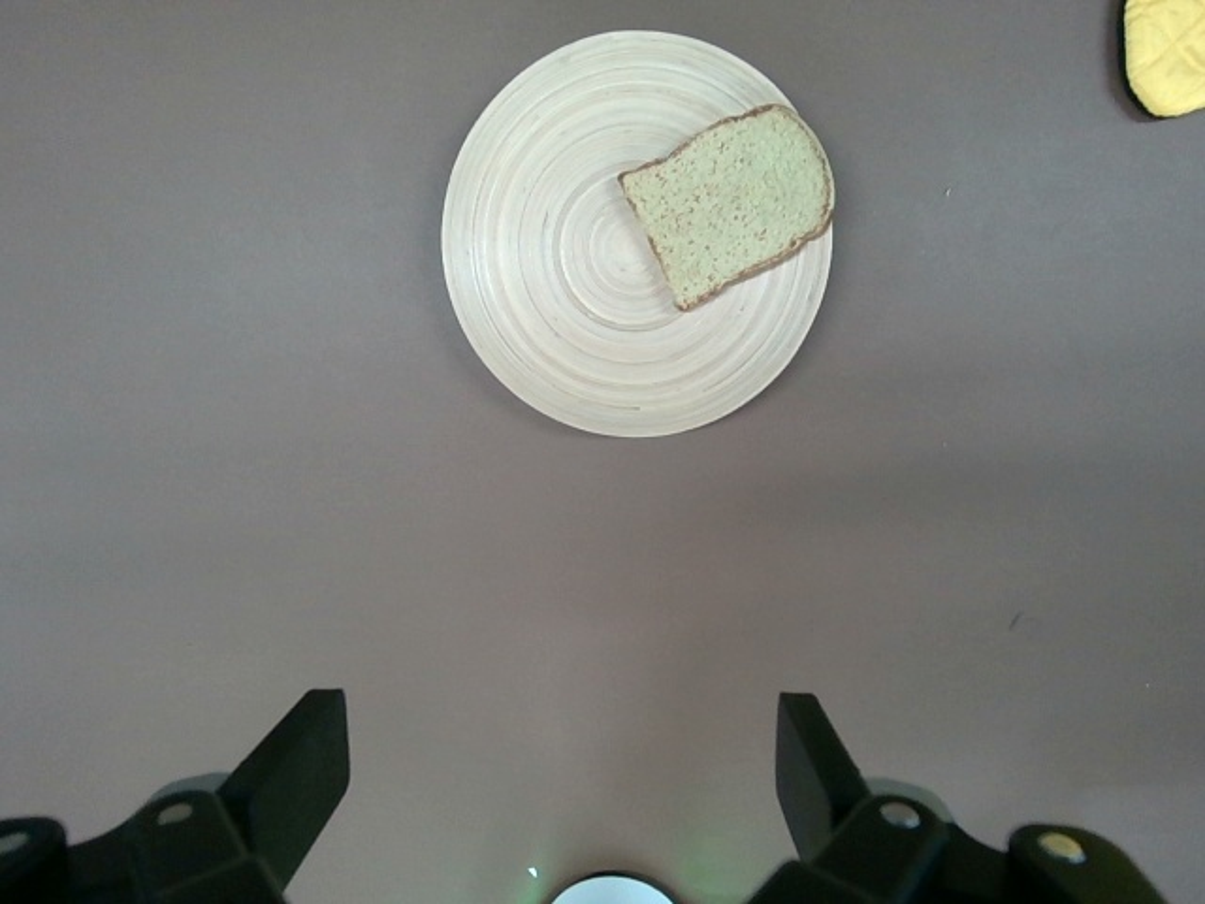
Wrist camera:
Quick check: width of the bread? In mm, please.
143
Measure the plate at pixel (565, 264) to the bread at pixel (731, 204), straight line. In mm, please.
140
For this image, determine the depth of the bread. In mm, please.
550
